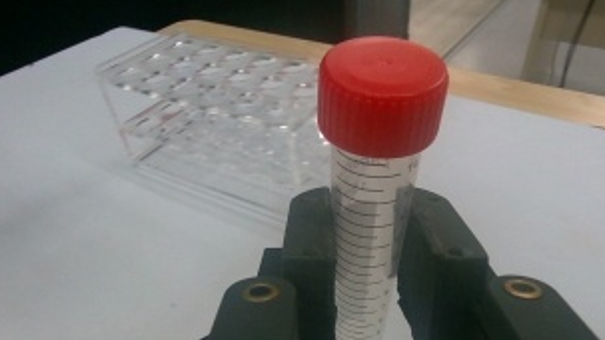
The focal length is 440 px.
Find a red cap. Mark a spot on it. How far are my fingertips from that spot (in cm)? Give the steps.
Where the fingertips would meet: at (369, 255), depth ≈ 11.2 cm
Red cap: at (384, 75), depth ≈ 6.2 cm
Ahead = object depth - fingertip depth = 6.2 - 11.2 = -5.0 cm
Right of the fingertips ≈ -0.2 cm
Down from the fingertips ≈ -2.9 cm
Straight-line distance = sqrt(ahead^2 + right^2 + down^2) = sqrt((-5.0)^2 + (-0.2)^2 + (-2.9)^2) = 5.8 cm
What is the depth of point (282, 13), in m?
1.373
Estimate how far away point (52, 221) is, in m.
0.283
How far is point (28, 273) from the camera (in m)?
0.251
